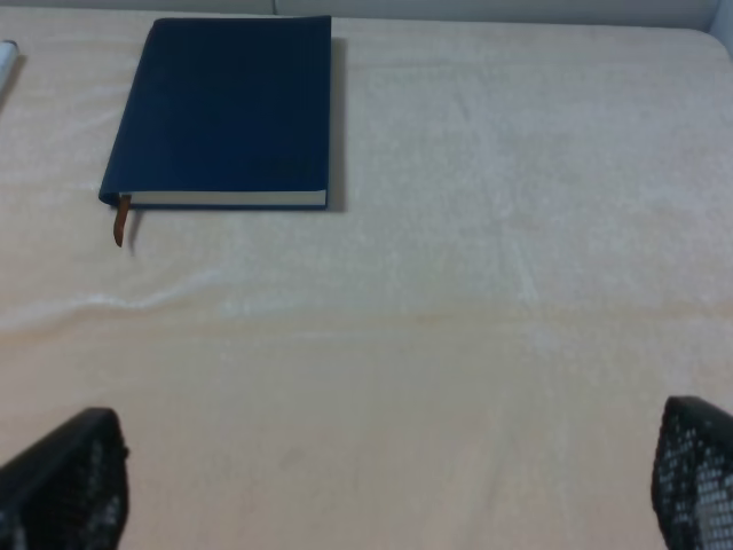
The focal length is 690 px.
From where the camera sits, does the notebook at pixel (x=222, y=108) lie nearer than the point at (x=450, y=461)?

no

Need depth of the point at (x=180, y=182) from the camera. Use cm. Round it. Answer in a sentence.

From the viewpoint of this photo, the point at (x=180, y=182) is 48 cm away.

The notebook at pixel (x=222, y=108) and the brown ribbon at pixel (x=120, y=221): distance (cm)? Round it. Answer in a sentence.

Between the notebook at pixel (x=222, y=108) and the brown ribbon at pixel (x=120, y=221), the distance is 12 cm.

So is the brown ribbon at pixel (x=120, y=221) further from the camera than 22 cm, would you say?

yes

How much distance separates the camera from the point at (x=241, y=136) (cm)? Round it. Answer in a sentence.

The depth of the point at (x=241, y=136) is 51 cm.

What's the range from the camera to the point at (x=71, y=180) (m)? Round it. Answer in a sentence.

The point at (x=71, y=180) has a depth from the camera of 0.50 m.

